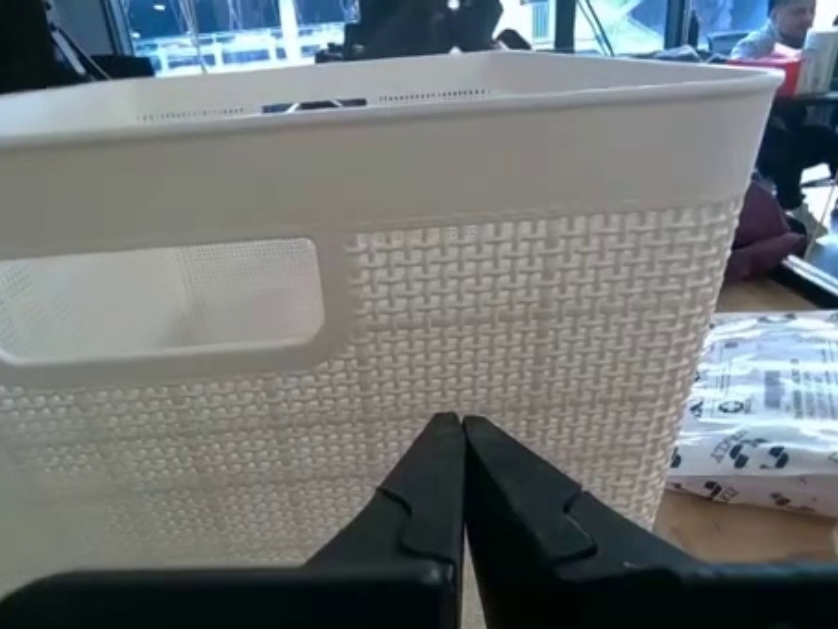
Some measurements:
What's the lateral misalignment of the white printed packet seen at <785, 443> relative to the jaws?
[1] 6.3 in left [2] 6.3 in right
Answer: [2]
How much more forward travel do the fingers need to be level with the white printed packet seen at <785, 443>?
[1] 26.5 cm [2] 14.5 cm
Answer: [2]
